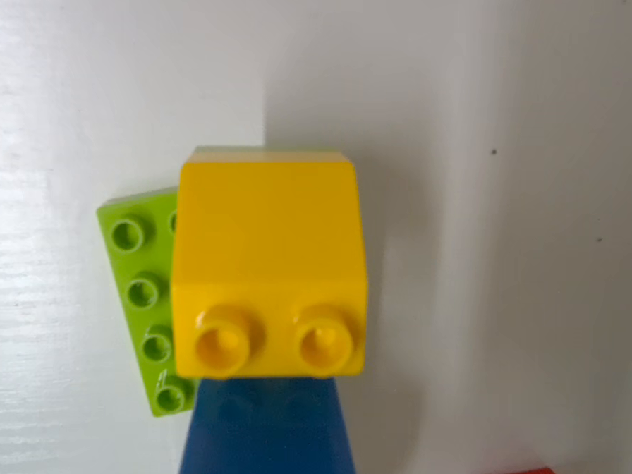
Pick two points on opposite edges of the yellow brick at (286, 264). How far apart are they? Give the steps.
Physical size ≈ 3.5 cm
Edge pixels: (172, 264), (367, 264)
Apparent size = 367 − 172 = 195 px
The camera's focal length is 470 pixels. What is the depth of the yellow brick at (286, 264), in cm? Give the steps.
Depth = focal length × physical size ÷ apparent size = 470 × 3.5 ÷ 195 = 8.4 cm
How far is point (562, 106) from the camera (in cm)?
13.8
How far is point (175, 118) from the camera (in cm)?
13.0
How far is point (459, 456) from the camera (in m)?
0.171
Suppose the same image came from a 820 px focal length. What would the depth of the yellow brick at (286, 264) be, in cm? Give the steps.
Depth = focal length × physical size ÷ apparent size = 820 × 3.5 ÷ 195 = 14.7 cm
